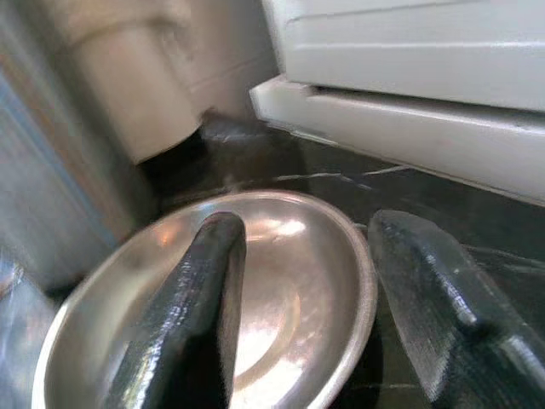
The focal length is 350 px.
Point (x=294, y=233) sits 24.3 cm from the camera.
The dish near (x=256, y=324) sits 22.0 cm from the camera.
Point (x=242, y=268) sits 9.0 cm from the camera.
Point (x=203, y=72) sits 57.4 cm from the camera.
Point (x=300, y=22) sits 39.6 cm from the camera.
